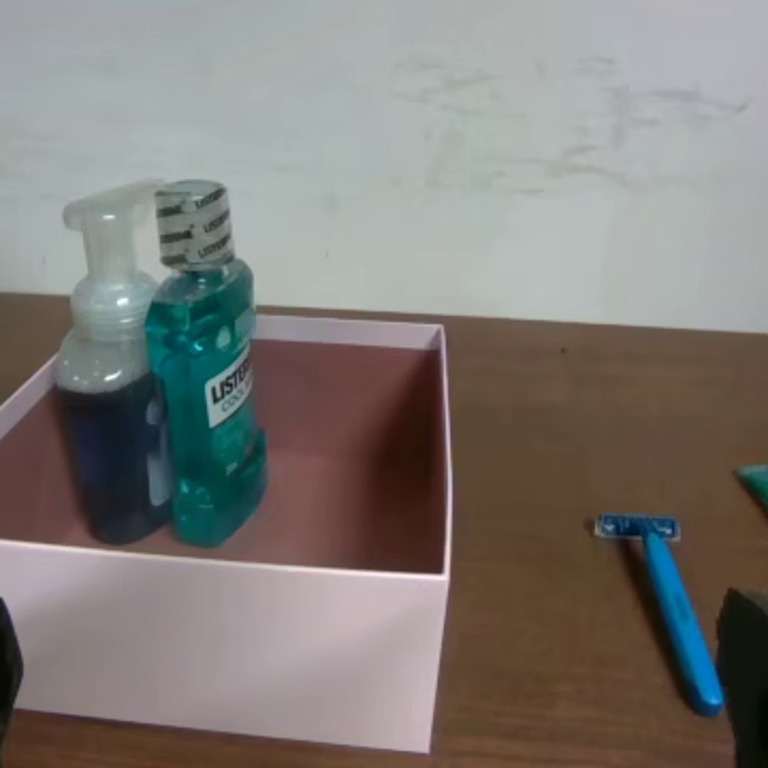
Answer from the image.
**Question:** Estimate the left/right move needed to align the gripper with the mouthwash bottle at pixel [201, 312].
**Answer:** 66mm to the left

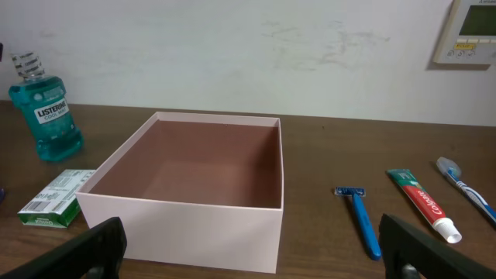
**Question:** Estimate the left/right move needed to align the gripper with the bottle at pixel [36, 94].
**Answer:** 326mm to the left

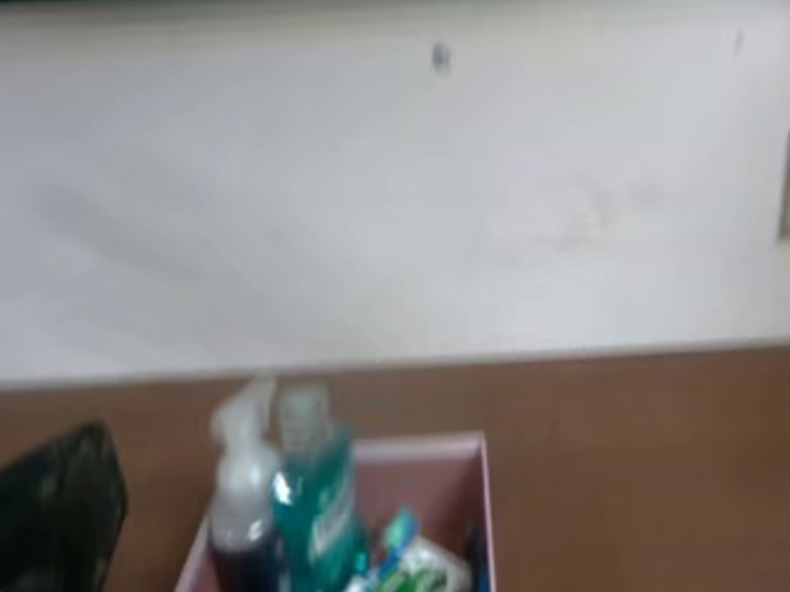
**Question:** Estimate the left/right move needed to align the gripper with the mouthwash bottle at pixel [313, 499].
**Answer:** 114mm to the left

